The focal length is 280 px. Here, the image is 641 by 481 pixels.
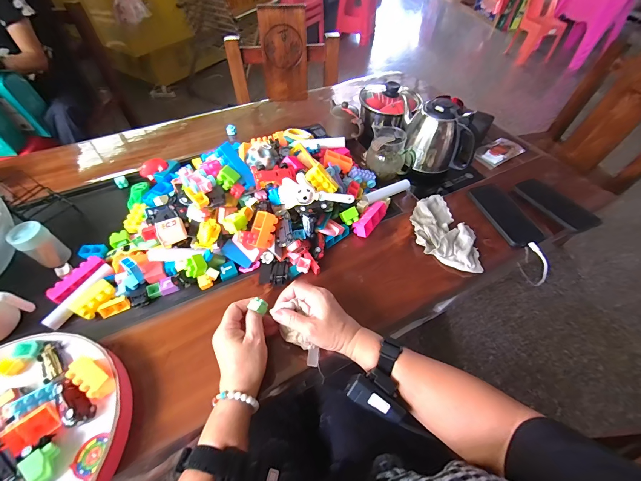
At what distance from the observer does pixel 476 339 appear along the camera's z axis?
3.749ft

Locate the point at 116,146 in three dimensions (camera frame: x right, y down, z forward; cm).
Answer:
(-52.1, -24.1, 71.4)

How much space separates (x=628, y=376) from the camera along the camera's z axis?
108.5cm

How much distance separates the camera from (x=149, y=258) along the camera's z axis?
18.69 inches

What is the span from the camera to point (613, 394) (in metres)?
1.042

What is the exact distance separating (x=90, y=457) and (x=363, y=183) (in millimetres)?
612

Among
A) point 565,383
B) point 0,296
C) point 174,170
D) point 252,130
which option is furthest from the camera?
point 565,383

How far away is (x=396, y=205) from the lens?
2.017 feet

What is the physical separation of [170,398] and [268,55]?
1132mm

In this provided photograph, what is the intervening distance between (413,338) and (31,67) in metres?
1.899

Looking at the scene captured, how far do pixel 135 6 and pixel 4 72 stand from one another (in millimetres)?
1265

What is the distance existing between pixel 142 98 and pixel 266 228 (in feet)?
8.000

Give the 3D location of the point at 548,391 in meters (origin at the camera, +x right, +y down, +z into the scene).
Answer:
(0.855, 0.569, 1.052)

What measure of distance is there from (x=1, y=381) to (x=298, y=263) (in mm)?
424

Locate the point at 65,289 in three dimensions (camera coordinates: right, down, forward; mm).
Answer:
(-427, 82, 470)

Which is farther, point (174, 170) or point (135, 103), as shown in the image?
point (135, 103)

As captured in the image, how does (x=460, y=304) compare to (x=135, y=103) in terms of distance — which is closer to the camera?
(x=460, y=304)

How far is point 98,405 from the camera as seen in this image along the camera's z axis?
357mm

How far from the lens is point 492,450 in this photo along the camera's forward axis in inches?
11.64

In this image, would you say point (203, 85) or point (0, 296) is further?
point (203, 85)

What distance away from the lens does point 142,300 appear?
0.463 meters

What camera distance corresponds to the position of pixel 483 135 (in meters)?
0.774

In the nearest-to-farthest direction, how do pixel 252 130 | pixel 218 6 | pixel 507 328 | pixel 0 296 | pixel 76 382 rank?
1. pixel 76 382
2. pixel 0 296
3. pixel 252 130
4. pixel 507 328
5. pixel 218 6
